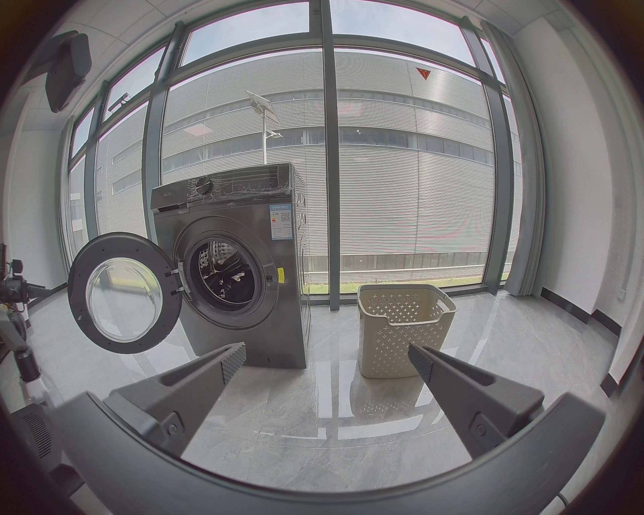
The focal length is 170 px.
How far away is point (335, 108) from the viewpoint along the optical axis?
84.2 cm

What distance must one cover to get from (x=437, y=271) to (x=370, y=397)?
110.7 cm

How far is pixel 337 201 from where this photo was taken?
1.007m

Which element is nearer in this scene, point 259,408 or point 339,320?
point 259,408

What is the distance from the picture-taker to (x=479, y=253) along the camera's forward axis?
1214 millimetres

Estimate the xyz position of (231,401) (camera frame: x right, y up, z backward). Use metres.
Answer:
(-0.363, -0.583, -0.528)

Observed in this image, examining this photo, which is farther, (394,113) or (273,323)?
(394,113)

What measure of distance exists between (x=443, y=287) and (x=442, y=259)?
266 millimetres

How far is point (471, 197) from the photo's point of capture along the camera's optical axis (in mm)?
1078

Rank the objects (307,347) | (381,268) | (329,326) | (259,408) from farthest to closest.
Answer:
(381,268)
(329,326)
(307,347)
(259,408)

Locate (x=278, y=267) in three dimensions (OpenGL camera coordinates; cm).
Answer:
(-14.2, -3.3, -56.9)

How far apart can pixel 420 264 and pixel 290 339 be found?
3.582 ft

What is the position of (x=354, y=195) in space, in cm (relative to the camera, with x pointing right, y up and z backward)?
(20.9, 39.8, -108.0)

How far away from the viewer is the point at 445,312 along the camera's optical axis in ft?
1.742

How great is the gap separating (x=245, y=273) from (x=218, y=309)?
0.195 meters

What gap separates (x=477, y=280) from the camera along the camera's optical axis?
1.290 meters

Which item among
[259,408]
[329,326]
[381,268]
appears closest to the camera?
[259,408]

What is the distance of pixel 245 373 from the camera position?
679 millimetres

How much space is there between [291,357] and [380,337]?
1.264ft

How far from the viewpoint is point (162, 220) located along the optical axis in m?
0.520

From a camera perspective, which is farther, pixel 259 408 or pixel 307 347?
pixel 307 347

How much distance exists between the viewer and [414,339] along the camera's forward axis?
569 mm

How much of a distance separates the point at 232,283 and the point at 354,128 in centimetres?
112.9
